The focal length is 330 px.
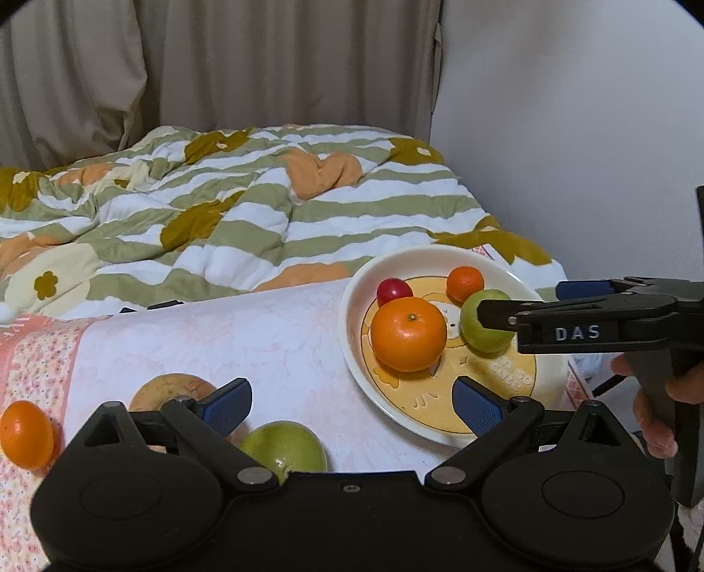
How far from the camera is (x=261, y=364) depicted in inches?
9.93

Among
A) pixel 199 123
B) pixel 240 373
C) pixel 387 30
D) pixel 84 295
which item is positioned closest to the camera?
pixel 240 373

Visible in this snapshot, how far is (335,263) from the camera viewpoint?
555mm

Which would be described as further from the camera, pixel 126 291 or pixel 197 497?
pixel 126 291

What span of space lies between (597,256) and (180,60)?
4.696 feet

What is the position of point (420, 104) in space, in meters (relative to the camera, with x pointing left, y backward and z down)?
(-0.274, -1.117, -0.808)

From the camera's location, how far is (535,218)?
2.557 feet

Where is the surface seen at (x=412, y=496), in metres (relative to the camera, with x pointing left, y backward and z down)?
(-0.012, -0.056, 0.037)

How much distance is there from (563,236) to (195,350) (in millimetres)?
824

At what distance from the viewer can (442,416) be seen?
230 millimetres

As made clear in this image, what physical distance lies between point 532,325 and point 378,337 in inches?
4.50

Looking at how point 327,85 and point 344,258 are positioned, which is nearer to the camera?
point 344,258

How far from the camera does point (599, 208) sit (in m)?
0.559

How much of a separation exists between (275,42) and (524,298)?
120.8 cm

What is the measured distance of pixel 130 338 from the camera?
0.824 ft

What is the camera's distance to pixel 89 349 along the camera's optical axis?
0.775 feet

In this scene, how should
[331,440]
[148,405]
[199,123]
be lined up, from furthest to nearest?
[199,123]
[331,440]
[148,405]

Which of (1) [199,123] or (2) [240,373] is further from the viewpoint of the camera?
(1) [199,123]

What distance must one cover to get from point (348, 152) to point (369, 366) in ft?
2.594

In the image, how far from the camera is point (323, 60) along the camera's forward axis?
3.261 feet

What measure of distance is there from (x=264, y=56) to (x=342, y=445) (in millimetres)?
1285

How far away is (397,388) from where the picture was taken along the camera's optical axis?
24.2 cm

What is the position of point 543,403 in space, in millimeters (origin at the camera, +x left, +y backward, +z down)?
(-152, -220, 77)
